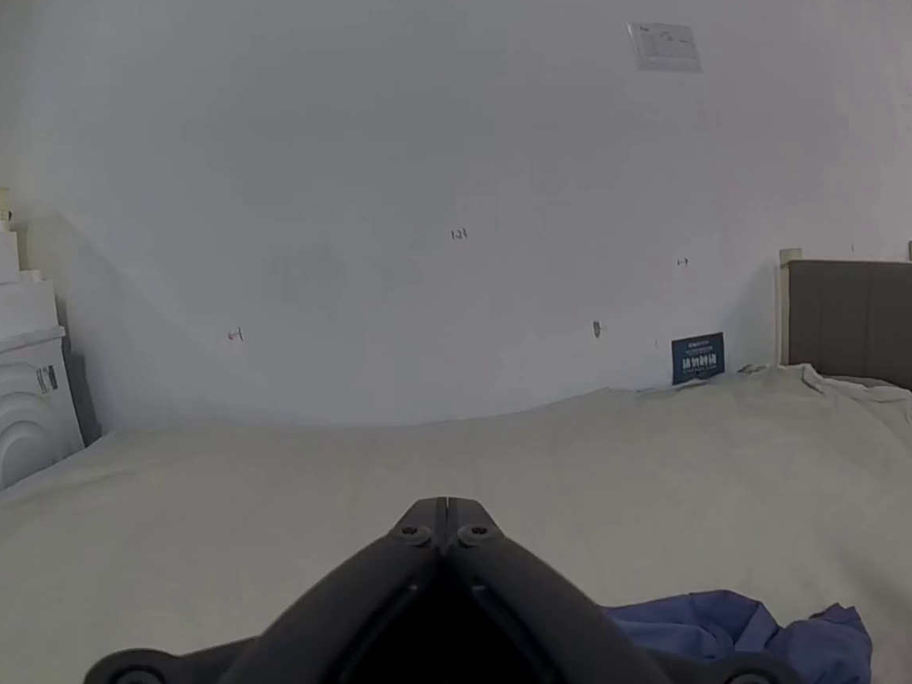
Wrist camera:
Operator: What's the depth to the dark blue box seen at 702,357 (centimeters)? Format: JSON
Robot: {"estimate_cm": 115.9}
